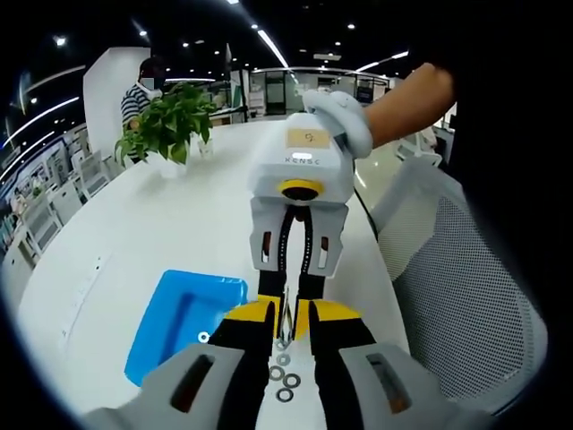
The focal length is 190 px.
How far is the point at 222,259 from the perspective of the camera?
11.81 inches

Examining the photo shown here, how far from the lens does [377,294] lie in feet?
0.78

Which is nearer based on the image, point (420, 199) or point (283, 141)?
point (283, 141)

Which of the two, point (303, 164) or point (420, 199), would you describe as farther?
point (420, 199)

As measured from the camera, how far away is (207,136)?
1.974 feet

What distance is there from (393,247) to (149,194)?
2.342 feet

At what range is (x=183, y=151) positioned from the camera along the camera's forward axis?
0.51 metres

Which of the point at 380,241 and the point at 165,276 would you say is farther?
the point at 380,241

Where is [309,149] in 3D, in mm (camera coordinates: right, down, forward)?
(10, -37, 100)

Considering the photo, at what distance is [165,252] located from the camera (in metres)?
0.31

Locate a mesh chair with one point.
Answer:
[448,270]

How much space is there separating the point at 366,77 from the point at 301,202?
6.84m

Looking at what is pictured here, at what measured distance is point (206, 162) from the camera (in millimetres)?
700

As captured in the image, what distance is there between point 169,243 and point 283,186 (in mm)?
331

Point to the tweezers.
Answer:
(285,323)

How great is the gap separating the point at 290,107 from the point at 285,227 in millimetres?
6653

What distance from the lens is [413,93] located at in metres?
0.17

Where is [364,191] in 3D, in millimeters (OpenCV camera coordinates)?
(893, -303, 2152)

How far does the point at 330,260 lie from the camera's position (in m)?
0.15
